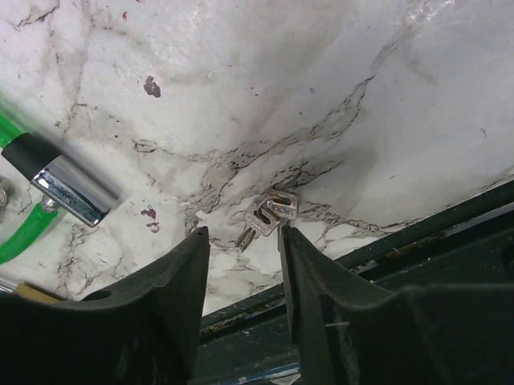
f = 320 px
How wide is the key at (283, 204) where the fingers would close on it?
17 millimetres

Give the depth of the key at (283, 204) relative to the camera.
169 millimetres

